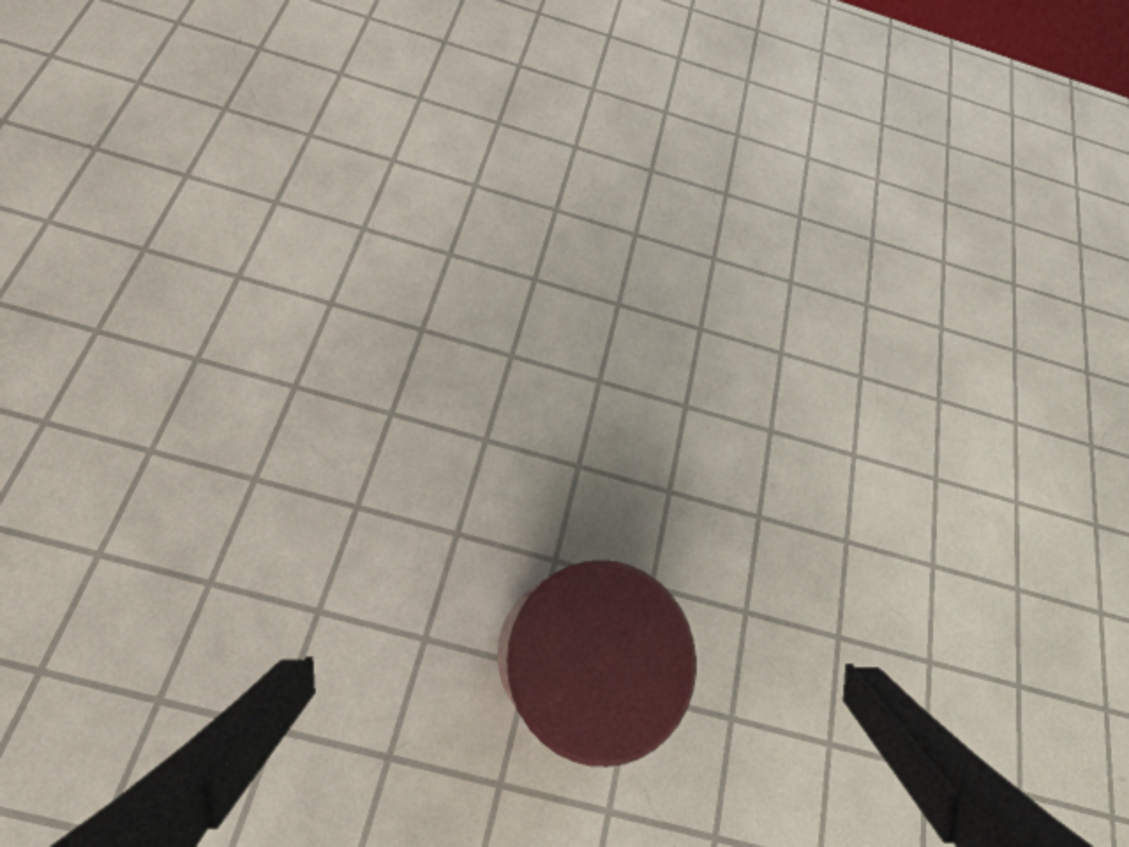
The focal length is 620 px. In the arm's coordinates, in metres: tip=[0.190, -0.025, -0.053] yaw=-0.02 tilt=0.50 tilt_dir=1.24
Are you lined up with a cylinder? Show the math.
Cylinder: pixel (598, 662)
Going straight down, the gripper lands at: (558, 670)
Offset right in the picture ≈ 0.009 m
Offset up in the picture ≈ 0.001 m
Picture right, in the arm's axes = (cos(yaw), sin(yaw)) = (cos(-0.02), sin(-0.02)) = (1.000, -0.020)
Picture up, in the arm's axes = (-sin(yaw), cos(yaw)) = (0.020, 1.000)
Move = offset right * picture right + offset up * picture up = 0.009 * (1.000, -0.020) + 0.001 * (0.020, 1.000) = (0.009, 0.001) m
New position = tip + move = (0.190, -0.025) + (0.009, 0.001) = (0.199, -0.024) m
Length of the move = sqrt(0.009^2 + 0.001^2) = 0.009 m
Lined up (within 0.02 m)? 0.009 < 0.02, so yes
